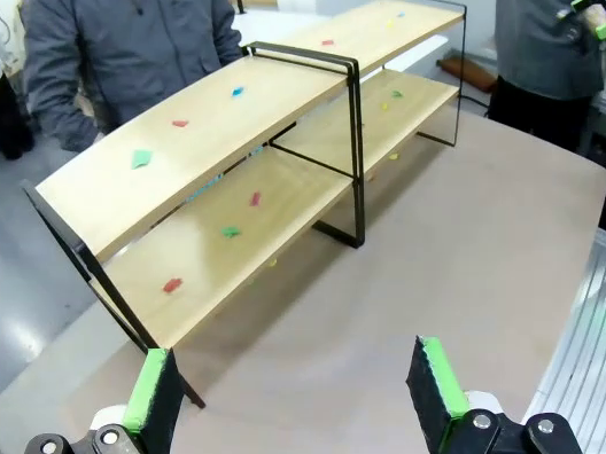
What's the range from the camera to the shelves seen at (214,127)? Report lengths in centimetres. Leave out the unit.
47
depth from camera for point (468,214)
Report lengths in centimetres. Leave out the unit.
80
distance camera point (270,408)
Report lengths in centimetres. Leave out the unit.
57
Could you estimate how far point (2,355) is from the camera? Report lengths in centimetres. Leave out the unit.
161
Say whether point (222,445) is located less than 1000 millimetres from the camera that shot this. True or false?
true
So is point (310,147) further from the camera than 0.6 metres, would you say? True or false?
true
